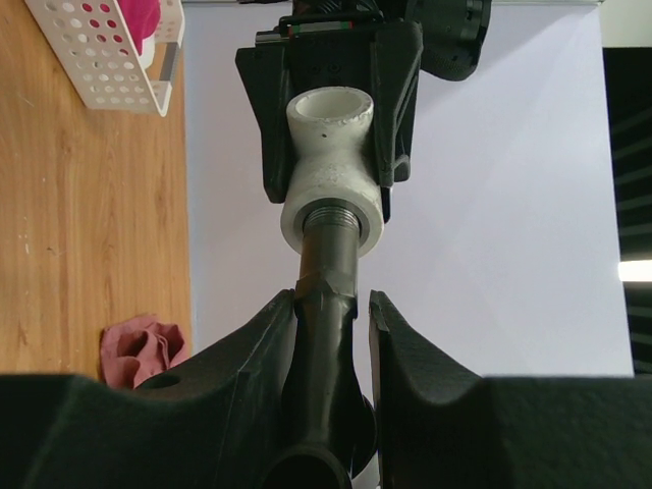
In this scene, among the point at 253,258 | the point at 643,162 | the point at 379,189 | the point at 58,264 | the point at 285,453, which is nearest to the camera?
the point at 285,453

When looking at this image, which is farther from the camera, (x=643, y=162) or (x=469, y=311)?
(x=643, y=162)

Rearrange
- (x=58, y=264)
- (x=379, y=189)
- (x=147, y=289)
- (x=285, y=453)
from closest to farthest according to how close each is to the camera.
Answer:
(x=285, y=453)
(x=379, y=189)
(x=58, y=264)
(x=147, y=289)

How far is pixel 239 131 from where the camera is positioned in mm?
923

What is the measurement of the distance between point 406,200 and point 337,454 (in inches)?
33.63

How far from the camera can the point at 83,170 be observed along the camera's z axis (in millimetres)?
492

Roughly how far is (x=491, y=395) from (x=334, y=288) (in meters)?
0.10

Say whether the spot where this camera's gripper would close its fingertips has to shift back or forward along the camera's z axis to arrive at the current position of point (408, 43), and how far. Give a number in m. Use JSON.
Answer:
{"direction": "forward", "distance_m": 0.040}

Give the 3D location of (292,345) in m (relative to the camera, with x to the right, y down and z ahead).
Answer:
(-0.009, 0.028, 0.124)

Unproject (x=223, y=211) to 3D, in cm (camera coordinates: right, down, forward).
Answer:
(-20.8, -6.8, 90.9)

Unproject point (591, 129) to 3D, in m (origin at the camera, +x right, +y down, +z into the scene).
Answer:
(0.597, -0.258, 0.944)

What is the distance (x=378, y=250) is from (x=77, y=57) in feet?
2.04

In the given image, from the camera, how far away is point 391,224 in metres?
0.92

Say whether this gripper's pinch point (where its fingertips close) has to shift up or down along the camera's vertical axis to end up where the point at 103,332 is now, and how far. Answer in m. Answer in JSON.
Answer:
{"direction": "down", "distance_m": 0.083}

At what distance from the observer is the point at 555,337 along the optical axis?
91.1cm

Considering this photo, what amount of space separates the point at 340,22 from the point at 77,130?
391 millimetres

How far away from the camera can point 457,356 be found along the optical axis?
90.3 cm

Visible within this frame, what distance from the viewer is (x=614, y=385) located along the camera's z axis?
0.03 meters

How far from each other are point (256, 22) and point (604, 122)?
803 mm

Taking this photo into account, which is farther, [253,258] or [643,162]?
[643,162]

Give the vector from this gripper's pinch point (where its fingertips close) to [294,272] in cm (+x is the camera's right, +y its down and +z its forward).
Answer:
(-6.5, 3.9, 75.7)

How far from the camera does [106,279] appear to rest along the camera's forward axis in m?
0.53

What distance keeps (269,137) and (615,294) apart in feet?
3.31

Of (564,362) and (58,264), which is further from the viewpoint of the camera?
(564,362)

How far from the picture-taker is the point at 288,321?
11.8cm

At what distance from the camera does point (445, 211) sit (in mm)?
926

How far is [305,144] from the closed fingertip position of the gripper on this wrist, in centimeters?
6.0
